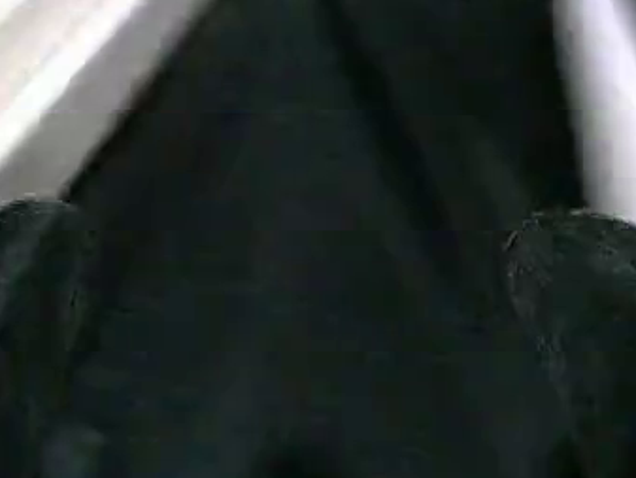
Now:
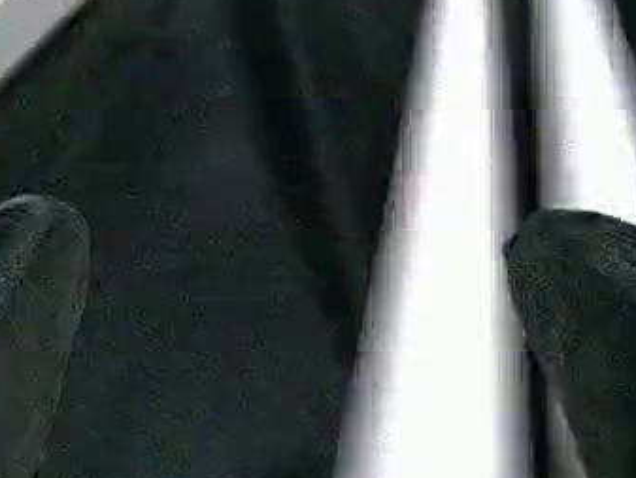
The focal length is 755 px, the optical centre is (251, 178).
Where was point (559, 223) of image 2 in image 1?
on the gripper
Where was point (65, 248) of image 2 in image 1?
on the gripper
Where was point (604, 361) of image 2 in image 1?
on the gripper
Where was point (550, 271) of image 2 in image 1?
on the gripper
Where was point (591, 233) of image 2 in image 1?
on the gripper
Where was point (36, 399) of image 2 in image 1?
on the gripper
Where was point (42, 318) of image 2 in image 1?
on the gripper
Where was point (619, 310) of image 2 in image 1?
on the gripper
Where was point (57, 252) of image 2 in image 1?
on the gripper
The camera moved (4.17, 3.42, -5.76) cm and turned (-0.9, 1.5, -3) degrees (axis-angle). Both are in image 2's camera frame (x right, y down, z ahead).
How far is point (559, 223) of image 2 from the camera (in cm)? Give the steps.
Match in image 1: it moves with the camera, so can't triangulate
Estimated depth ≈ 9.7 cm
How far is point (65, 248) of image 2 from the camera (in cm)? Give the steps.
Match in image 1: it moves with the camera, so can't triangulate
Estimated depth ≈ 9.0 cm
